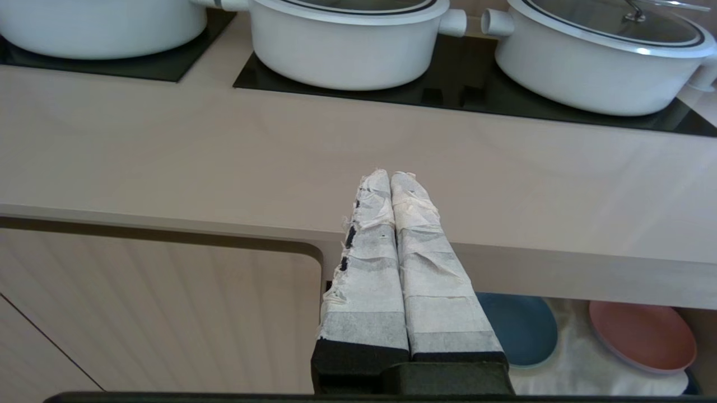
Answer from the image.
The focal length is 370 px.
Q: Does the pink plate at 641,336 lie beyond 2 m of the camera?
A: No.
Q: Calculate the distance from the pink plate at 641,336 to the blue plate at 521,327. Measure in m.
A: 0.26 m.
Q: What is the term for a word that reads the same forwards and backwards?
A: A palindrome
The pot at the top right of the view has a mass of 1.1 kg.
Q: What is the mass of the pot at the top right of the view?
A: The pot at the top right has a mass of 1.1 kg.
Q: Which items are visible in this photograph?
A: The photograph shows white pots on black cooktop panels, a pale countertop, a blue dish and a pink dish below it, and a gripper with tape-wrapped fingers.
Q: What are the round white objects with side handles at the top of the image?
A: Cooking pots
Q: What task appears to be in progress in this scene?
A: A gripper is positioned near a kitchen counter, possibly to handle cookware or dishes, although the exact task is not clear.
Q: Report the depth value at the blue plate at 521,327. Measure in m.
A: 0.78 m.
